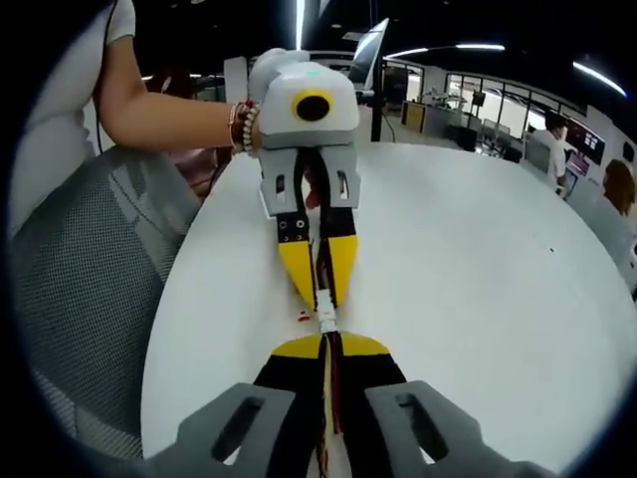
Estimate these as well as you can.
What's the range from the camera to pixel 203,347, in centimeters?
14.1 centimeters

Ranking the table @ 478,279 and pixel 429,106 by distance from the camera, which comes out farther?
Pixel 429,106

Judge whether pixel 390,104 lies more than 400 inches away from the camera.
No

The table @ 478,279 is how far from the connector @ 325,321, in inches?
7.0 inches

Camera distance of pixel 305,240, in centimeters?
14.2 centimeters

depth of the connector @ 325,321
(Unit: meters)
0.132 meters

